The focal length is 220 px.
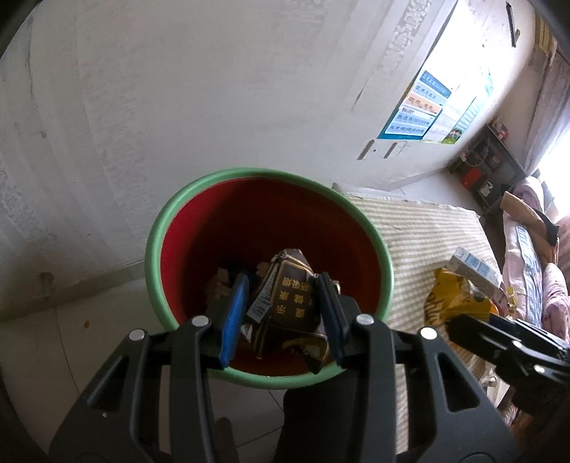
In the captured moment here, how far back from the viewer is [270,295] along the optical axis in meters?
0.11

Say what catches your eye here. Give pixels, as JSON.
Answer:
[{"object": "bed", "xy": [534, 256]}, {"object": "bright curtained window", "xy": [549, 107]}]

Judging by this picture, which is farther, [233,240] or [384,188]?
[384,188]

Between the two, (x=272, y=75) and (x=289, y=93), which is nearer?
(x=272, y=75)

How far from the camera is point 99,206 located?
30.5 cm

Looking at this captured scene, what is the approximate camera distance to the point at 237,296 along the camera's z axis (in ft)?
0.32

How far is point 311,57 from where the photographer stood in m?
0.28

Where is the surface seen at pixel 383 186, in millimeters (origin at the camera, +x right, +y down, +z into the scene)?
(528, -197, 1061)

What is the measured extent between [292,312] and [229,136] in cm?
34.1

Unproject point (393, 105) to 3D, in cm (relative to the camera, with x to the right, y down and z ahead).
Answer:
(31.5, -33.8, 50.2)

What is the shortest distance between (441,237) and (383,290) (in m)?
0.26

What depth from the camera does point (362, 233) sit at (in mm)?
248

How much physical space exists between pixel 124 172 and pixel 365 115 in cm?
55.7

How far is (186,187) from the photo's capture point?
212 millimetres

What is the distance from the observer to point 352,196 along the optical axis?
320mm

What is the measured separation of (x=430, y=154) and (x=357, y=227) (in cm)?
121.8

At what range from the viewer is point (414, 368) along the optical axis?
0.06 meters

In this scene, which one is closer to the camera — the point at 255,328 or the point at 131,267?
the point at 255,328
